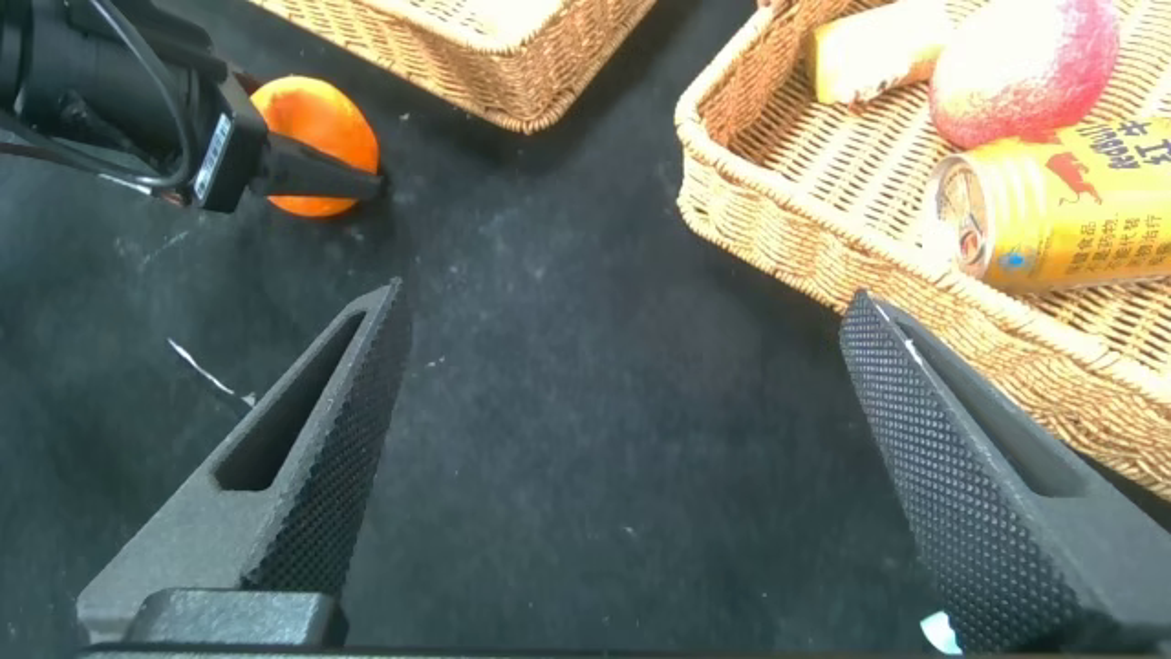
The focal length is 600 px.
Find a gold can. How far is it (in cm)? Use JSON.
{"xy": [1051, 200], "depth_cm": 21.9}
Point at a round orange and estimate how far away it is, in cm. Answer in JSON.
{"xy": [311, 112], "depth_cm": 31.2}
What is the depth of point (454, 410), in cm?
30.2
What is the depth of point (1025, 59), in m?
0.247
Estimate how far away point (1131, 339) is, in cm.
25.6
